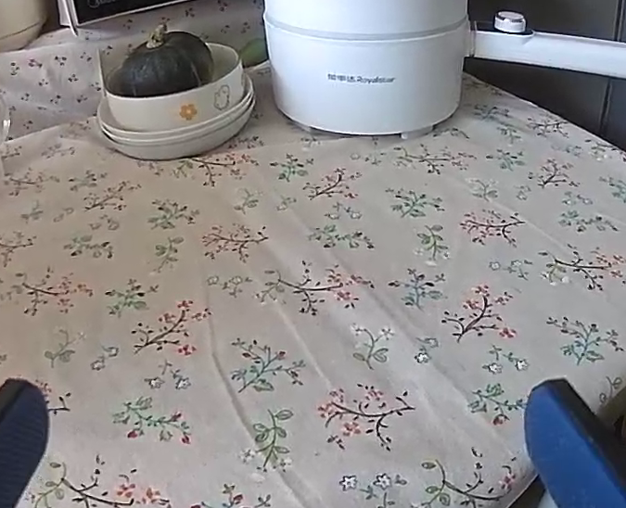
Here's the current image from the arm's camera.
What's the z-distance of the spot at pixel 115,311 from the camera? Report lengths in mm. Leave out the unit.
407
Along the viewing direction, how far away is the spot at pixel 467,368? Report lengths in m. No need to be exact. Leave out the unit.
0.35
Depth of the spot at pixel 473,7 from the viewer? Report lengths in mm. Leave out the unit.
858
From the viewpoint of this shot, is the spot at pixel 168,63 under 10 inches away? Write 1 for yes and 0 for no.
0
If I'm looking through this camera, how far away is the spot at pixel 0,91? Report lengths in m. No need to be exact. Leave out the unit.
0.63
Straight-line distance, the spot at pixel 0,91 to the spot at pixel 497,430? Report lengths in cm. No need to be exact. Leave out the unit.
68
